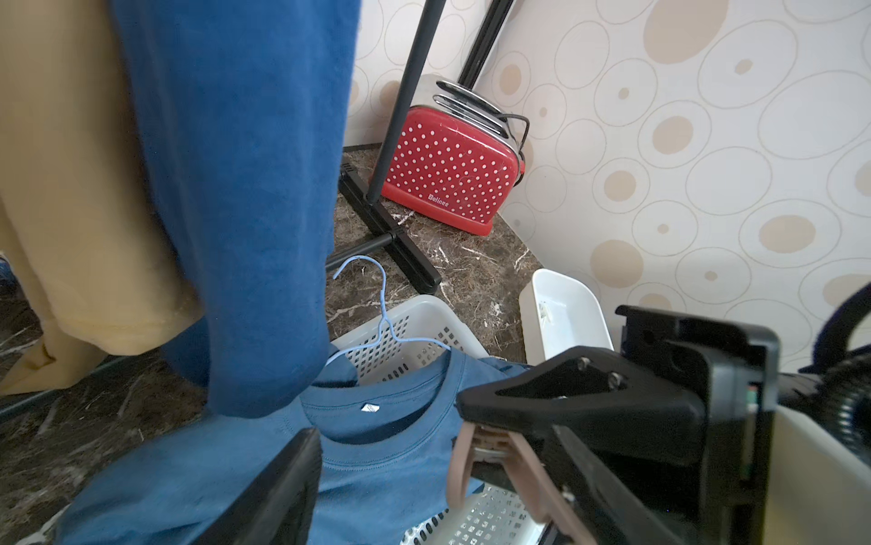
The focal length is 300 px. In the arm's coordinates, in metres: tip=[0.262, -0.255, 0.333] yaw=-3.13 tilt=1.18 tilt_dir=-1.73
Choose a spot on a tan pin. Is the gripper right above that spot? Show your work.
Tan pin: at (465, 465)
Going straight down, the gripper lands at: (327, 502)
Offset right in the picture ≈ 0.019 m
Offset up in the picture ≈ -0.003 m
Picture right, in the arm's axes = (cos(yaw), sin(yaw)) = (cos(-3.13), sin(-3.13)) = (-1.000, -0.012)
Picture up, in the arm's axes = (-sin(yaw), cos(yaw)) = (0.012, -1.000)
Move = offset right · picture right + offset up · picture up = 0.019 · (-1.000, -0.012) + (-0.003) · (0.012, -1.000) = (-0.019, 0.003) m
New position = tip + move = (0.262, -0.255) + (-0.019, 0.003) = (0.243, -0.252) m
Length of the move = √((-0.019)² + 0.003²) = 0.019 m
Lined up (within 0.02 m)? 0.019 < 0.02, so yes
